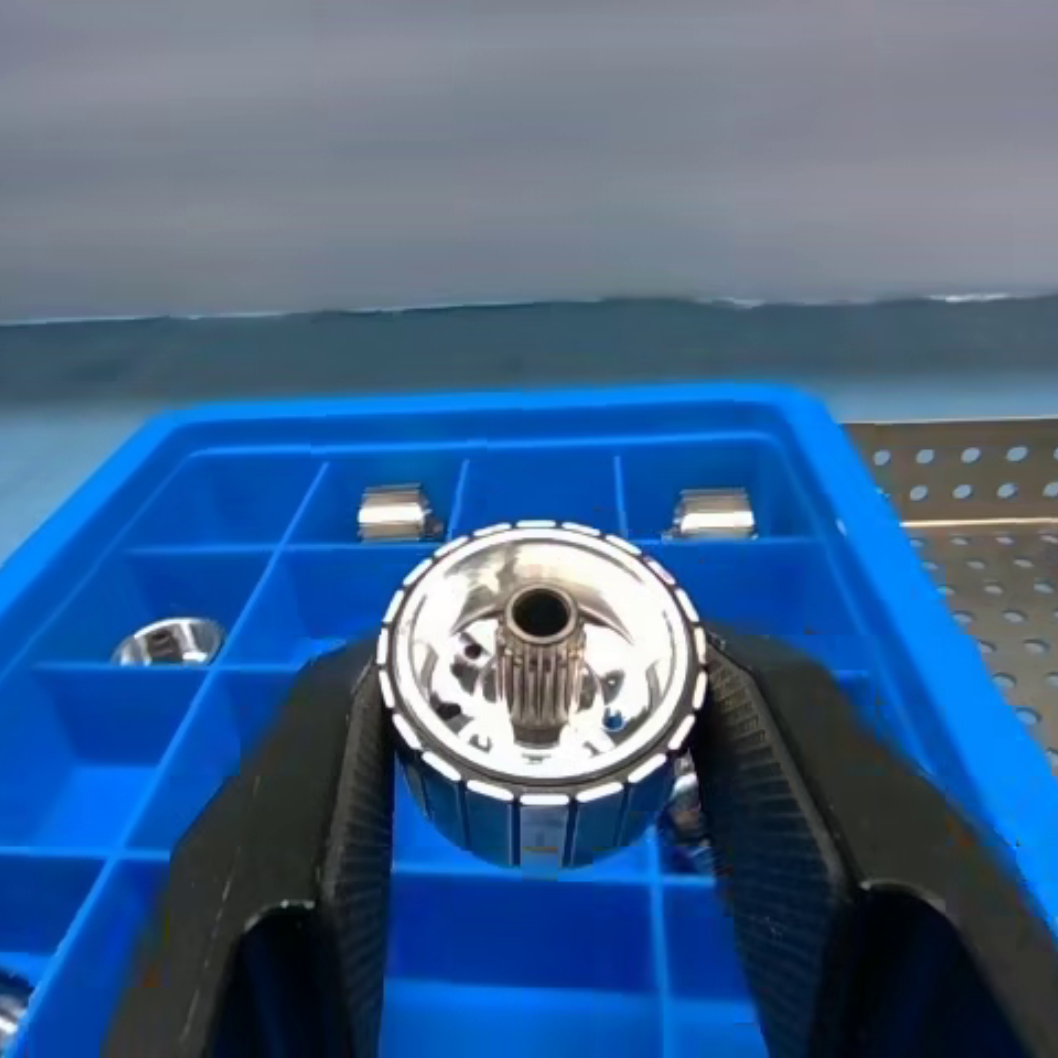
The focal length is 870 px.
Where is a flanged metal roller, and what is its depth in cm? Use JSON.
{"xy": [543, 651], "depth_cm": 8.6}
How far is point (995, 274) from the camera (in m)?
0.50
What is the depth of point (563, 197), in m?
0.51
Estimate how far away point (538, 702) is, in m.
0.09
